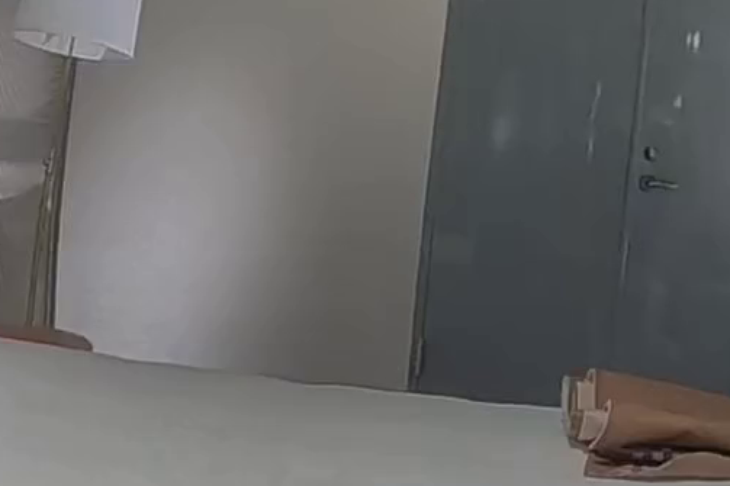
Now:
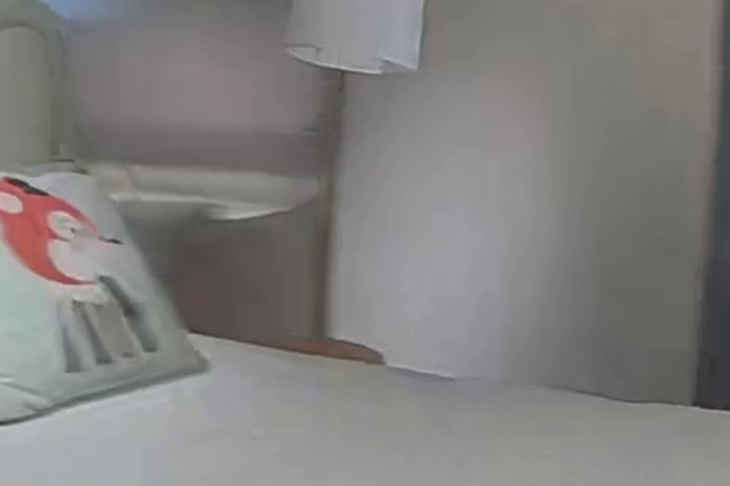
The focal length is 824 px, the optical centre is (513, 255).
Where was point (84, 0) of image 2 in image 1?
out of view
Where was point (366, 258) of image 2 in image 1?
[92, 248]
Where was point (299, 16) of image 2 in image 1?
[30, 1]
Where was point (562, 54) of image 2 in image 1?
[291, 47]
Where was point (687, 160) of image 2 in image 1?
[409, 155]
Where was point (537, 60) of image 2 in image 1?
[267, 52]
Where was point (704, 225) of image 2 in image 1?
[425, 220]
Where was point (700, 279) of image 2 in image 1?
[420, 272]
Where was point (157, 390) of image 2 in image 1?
out of view
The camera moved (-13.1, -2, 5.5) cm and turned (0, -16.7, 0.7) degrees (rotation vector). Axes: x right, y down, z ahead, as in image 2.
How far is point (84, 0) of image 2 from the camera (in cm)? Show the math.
Same point in image 1: out of view, so can't triangulate
Depth by eye ≈ 167.0 cm
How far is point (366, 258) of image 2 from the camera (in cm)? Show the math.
Same point in image 1: (92, 248)
Lens distortion: too large to triangulate
Depth by eye ≈ 306.0 cm
